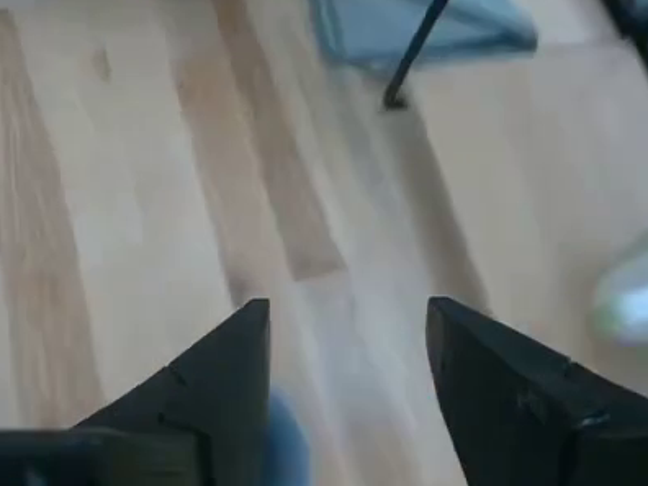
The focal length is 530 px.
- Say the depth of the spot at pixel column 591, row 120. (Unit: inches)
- 16 in
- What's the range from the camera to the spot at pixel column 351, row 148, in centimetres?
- 40 cm
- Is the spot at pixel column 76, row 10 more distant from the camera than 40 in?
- No
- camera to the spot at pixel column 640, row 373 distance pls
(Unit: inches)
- 13 in
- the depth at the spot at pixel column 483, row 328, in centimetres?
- 9 cm
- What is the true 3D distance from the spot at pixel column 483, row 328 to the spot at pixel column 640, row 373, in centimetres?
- 30 cm
